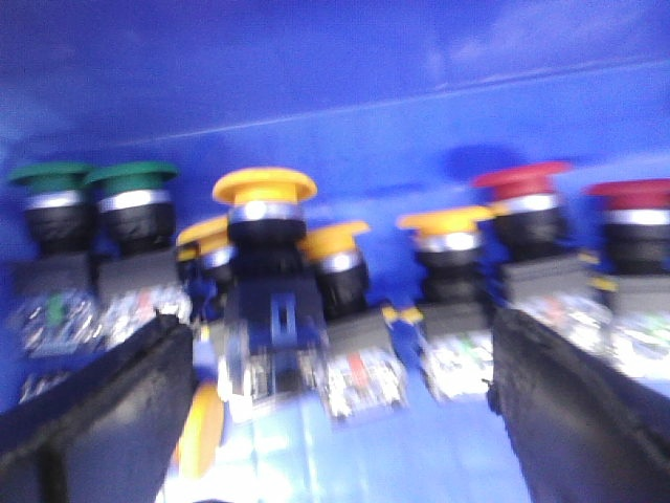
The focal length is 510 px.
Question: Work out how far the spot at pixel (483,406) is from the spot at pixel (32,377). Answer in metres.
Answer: That's roughly 0.186m.

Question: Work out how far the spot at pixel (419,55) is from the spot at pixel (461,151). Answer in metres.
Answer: That's roughly 0.057m.

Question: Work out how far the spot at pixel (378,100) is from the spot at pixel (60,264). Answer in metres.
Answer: That's roughly 0.150m.

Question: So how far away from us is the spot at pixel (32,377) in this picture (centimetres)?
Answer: About 20.7cm.

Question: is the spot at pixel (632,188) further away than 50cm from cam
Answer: no

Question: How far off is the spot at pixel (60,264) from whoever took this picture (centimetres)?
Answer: I'd say 20.5cm.

